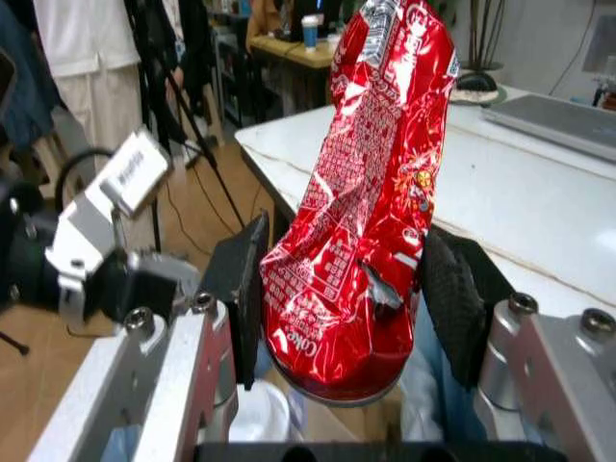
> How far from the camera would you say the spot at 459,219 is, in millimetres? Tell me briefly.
The camera is separated from the spot at 459,219 by 448 mm.
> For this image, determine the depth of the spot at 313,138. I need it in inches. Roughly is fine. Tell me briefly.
Along the camera's viewing axis, the spot at 313,138 is 28 in out.
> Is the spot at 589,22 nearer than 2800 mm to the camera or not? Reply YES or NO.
YES
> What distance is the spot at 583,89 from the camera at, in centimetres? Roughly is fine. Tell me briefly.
Looking through the camera, the spot at 583,89 is about 200 cm away.
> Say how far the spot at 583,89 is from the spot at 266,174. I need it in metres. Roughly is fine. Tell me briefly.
The Euclidean distance from the spot at 583,89 to the spot at 266,174 measures 2.44 m.
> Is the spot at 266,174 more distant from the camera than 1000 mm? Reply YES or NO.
NO
